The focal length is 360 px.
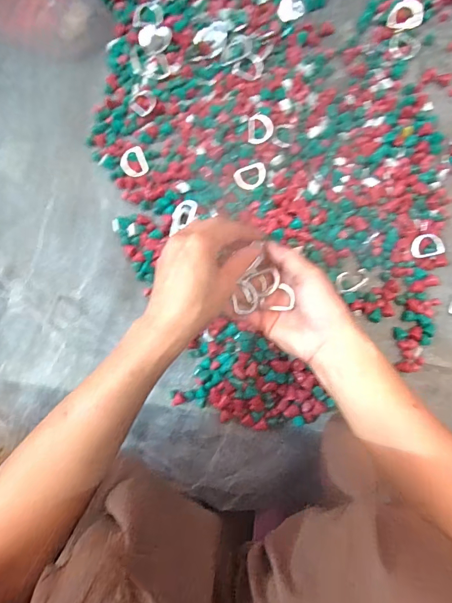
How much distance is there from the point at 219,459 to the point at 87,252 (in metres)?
0.294

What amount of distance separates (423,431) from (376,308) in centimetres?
18.1

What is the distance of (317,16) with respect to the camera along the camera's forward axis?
0.436 metres

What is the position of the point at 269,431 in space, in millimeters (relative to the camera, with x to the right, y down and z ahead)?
(52, 155, 435)

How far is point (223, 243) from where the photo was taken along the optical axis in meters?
0.295

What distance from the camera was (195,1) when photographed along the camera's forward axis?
1.431 feet

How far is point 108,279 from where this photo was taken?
1.494ft

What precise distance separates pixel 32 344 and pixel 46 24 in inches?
15.25

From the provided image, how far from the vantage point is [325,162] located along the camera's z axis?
1.393ft

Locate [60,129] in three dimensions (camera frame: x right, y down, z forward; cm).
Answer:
(-20.1, -20.9, 43.7)

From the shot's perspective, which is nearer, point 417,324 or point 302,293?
point 302,293

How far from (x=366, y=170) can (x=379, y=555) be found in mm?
388

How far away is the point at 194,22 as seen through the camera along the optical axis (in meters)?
0.437

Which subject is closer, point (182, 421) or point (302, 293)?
point (302, 293)

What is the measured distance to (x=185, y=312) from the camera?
10.78 inches

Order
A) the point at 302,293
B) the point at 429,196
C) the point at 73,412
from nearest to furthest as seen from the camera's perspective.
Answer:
the point at 73,412
the point at 302,293
the point at 429,196

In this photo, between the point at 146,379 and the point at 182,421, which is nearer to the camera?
the point at 146,379

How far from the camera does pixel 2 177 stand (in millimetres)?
410

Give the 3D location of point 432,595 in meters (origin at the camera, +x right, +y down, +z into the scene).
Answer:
(0.090, 0.127, 0.159)

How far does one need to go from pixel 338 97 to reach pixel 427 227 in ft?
0.619

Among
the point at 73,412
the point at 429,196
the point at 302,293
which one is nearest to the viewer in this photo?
the point at 73,412

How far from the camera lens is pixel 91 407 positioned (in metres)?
0.259

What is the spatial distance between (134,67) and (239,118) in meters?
0.148
